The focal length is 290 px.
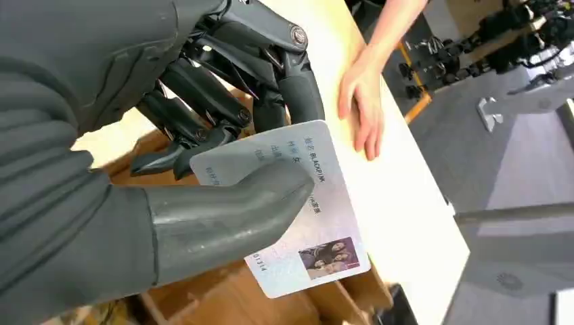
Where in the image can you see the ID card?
(323, 220)

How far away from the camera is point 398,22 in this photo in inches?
17.62
